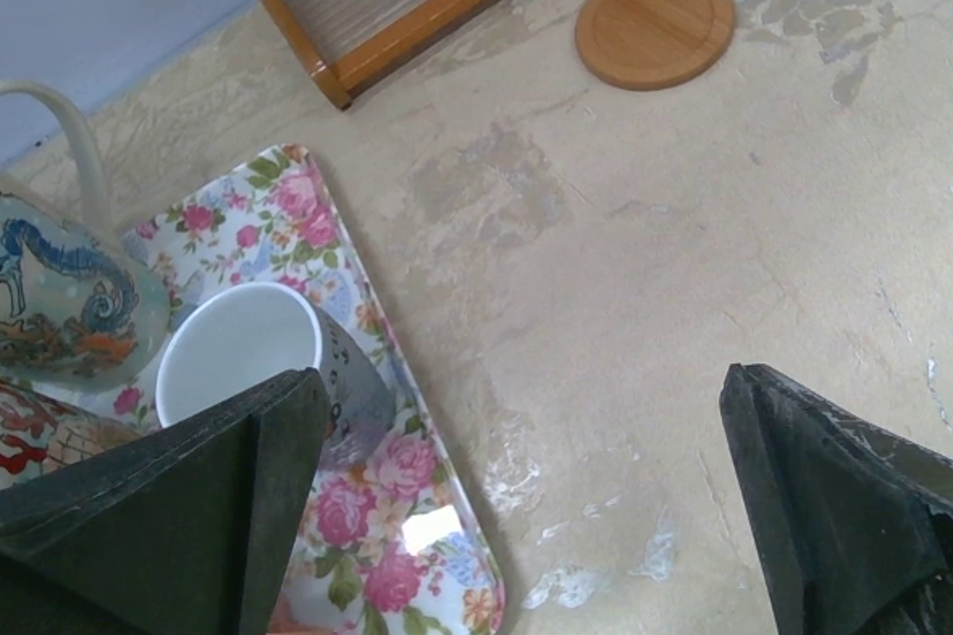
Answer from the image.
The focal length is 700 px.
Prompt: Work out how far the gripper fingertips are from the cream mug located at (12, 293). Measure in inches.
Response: 10.7 inches

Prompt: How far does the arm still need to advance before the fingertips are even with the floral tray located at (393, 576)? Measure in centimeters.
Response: 2.1 centimeters

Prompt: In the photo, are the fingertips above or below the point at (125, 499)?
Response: Above

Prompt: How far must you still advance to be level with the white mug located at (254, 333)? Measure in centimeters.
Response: 9.0 centimeters

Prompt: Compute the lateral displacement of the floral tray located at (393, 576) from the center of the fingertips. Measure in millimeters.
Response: Left by 65 millimeters

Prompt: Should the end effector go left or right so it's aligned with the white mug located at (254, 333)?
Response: Left

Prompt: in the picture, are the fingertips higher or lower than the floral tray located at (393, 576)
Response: Higher

